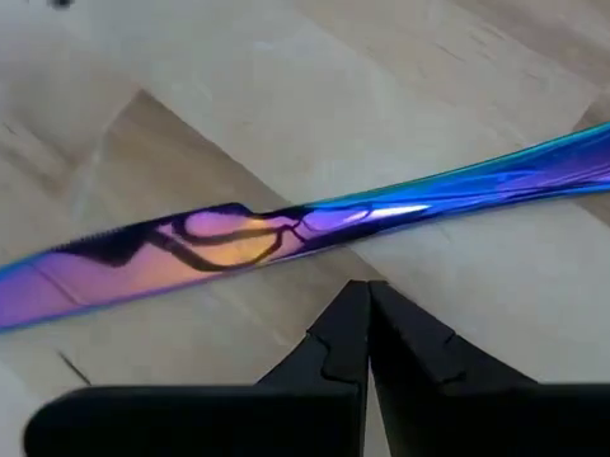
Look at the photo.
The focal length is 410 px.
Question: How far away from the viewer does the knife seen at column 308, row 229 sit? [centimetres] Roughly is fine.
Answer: 11

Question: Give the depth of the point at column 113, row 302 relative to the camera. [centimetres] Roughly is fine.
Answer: 11

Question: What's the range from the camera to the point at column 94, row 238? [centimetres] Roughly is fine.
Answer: 12

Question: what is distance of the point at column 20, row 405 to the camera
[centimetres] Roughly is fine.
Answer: 12

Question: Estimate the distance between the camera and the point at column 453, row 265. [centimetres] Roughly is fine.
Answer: 10

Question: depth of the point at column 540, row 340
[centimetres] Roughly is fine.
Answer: 10

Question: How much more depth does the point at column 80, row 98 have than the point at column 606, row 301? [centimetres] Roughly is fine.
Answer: 3

